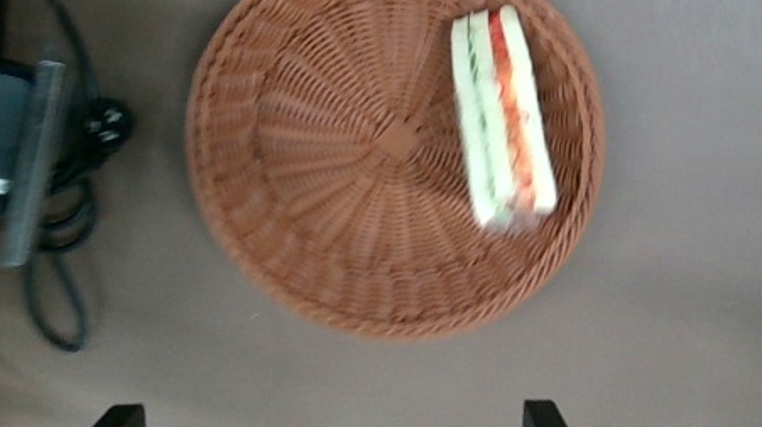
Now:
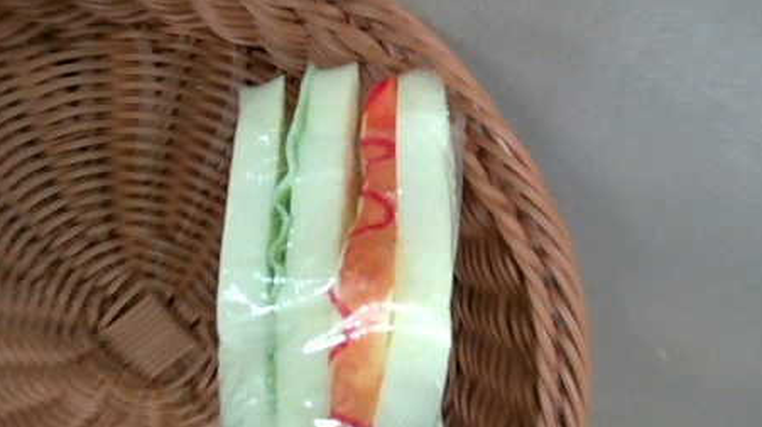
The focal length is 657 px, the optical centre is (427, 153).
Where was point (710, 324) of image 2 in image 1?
[663, 97]
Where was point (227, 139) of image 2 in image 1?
[426, 37]
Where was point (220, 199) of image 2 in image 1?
[425, 67]
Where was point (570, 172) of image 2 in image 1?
[582, 32]
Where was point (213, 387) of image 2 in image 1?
[430, 159]
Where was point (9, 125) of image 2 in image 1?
[326, 48]
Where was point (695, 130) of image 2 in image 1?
[639, 2]
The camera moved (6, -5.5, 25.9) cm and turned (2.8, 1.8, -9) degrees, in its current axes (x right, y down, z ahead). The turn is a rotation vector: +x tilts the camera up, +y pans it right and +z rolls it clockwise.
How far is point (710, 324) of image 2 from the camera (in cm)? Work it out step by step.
Match in image 1: (663, 97)
Lens distortion: small
Corrected for the turn = (663, 97) rotated by (-2.8, -1.8, 9) degrees = (643, 165)
Disparity in y = 165 - 324 = -159 px
Pixels from centre = 165 - 153 = 12 px
Depth = (focal length × move down - pixels from centre × move ahead) / disparity = (657 × (-5.5) - 12 × 25.9) / (-159) = (-3613.5 - 310.8) / (-159) = -3924.3 / (-159) = 24.7 cm
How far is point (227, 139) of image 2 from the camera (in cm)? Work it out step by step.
Match in image 1: (426, 37)
Lens distortion: small
Corrected for the turn = (426, 37) rotated by (-2.8, -1.8, 9) degrees = (421, 69)
Disparity in x = 421 - 227 = 194 px
Pixels from centre = 421 - 427 = -6 px
Depth = (focal length × move right - pixels from centre × move ahead) / disparity = (657 × 6 - (-6) × 25.9) / 194 = (3942 - (-155.4)) / 194 = 4097.4 / 194 = 21.1 cm
